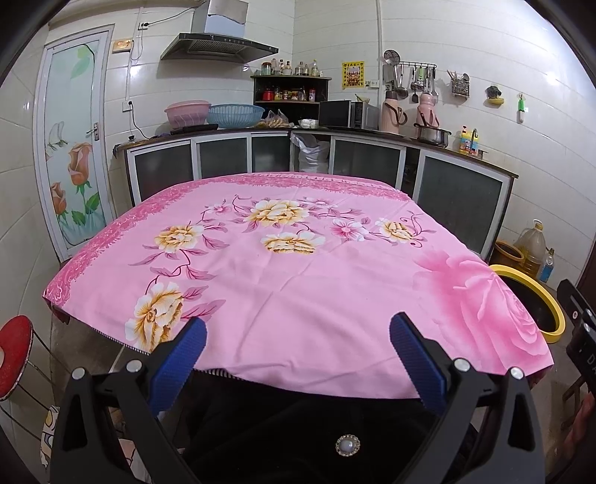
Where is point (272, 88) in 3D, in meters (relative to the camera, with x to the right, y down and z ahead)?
(-0.280, -1.806, 2.033)

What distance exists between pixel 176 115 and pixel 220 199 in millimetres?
1266

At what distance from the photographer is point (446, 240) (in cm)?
42.0

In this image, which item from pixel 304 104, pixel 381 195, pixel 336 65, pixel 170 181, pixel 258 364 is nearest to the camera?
pixel 258 364

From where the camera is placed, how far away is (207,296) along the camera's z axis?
0.23 metres

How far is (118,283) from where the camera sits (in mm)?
243

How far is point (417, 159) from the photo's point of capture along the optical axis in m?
1.24

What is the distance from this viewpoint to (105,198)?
4.512 ft

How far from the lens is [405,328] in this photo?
9.2 centimetres

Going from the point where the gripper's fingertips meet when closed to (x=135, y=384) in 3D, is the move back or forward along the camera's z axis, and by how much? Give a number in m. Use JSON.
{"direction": "back", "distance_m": 0.079}

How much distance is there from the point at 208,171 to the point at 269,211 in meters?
1.25

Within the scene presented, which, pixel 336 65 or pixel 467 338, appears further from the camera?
pixel 336 65

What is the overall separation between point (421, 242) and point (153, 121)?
2.06 meters

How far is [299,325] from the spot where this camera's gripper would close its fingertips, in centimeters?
8.5

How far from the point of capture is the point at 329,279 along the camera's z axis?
0.28 m

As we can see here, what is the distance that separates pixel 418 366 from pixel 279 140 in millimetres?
2051

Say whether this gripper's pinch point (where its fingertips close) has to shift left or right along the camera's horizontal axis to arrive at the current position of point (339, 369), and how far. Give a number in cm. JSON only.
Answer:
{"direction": "right", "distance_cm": 3.6}

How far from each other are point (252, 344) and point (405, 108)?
7.004ft

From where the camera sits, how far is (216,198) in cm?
55.3

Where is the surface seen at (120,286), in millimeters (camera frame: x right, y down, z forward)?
(-241, 45, 239)

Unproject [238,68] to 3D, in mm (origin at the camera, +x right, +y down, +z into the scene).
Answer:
(-606, -1872, 1702)

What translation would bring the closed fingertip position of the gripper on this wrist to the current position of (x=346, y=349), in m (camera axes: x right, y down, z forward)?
(0.043, 0.052, 0.059)

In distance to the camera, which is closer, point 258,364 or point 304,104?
point 258,364

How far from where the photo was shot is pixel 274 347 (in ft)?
0.63

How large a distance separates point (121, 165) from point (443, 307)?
1683 mm

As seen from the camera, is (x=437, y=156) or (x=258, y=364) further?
(x=437, y=156)

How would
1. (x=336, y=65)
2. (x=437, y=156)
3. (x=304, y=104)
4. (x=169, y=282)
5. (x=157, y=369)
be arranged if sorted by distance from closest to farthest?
(x=157, y=369), (x=169, y=282), (x=437, y=156), (x=336, y=65), (x=304, y=104)
